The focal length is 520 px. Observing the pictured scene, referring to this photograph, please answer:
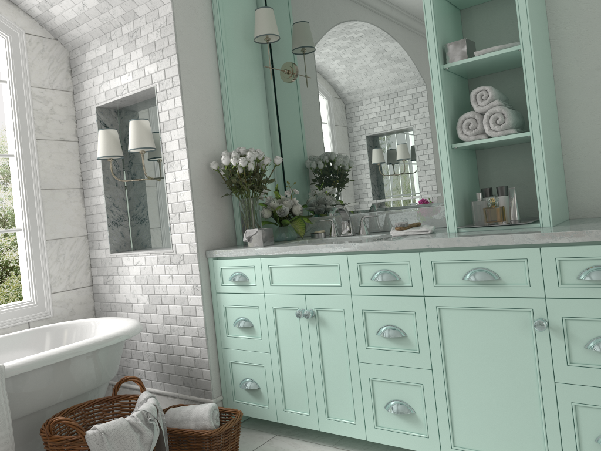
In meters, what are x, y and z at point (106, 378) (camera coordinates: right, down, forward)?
(-1.10, 0.99, 2.95)

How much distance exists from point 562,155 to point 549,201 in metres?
0.49

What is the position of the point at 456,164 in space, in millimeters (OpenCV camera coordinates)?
(819, -207, 2733)

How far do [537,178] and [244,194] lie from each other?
6.24 ft

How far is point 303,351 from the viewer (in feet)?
9.58

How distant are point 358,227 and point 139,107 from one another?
1829 mm

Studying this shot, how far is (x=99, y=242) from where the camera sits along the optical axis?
12.8 feet

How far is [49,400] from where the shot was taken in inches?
104

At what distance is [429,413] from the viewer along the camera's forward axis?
2.49m

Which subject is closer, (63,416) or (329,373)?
(63,416)

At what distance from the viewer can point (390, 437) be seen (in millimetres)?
2622

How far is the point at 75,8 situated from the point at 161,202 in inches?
57.7

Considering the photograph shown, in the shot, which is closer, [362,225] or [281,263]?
[281,263]

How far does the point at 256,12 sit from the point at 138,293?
83.5 inches

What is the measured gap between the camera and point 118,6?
11.4ft

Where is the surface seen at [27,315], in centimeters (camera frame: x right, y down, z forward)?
(-188, 77, 359)

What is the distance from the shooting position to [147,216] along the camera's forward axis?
3.85m

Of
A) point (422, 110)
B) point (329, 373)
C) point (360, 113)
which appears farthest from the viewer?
point (360, 113)

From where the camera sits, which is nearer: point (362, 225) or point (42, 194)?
point (362, 225)

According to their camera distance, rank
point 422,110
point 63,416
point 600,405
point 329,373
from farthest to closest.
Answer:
point 422,110
point 329,373
point 63,416
point 600,405

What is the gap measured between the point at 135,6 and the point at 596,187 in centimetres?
297

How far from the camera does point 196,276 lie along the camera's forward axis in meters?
3.30

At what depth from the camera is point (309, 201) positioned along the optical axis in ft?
12.2
